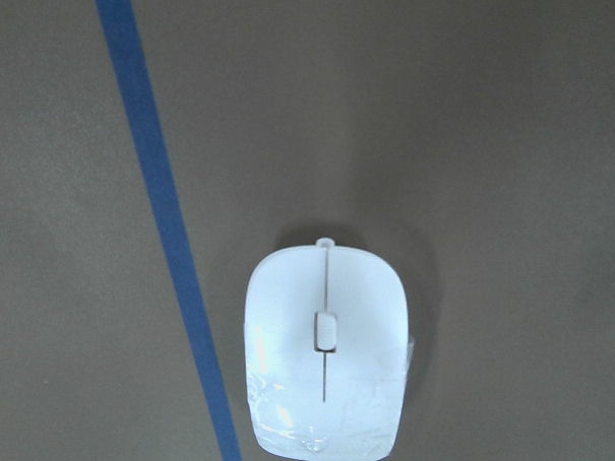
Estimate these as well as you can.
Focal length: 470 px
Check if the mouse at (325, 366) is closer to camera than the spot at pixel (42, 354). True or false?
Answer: True.
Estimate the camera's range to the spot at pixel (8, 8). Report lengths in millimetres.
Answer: Roughly 128 millimetres.
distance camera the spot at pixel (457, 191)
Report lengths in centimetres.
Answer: Roughly 15.2 centimetres.
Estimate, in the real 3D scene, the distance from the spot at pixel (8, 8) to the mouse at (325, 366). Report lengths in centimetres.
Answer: Roughly 14.2 centimetres.
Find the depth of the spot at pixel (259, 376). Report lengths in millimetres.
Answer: Roughly 165 millimetres.
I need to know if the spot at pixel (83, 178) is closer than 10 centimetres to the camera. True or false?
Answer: False.
